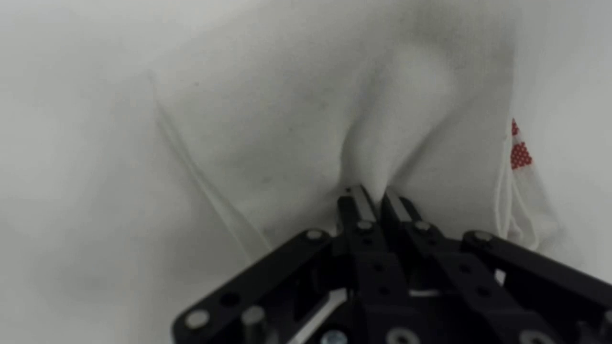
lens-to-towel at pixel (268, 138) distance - 164 millimetres.
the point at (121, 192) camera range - 176 millimetres.
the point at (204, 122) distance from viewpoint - 164 millimetres.
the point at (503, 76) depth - 149 millimetres.
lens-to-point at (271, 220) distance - 172 millimetres.
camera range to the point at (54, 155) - 173 millimetres.
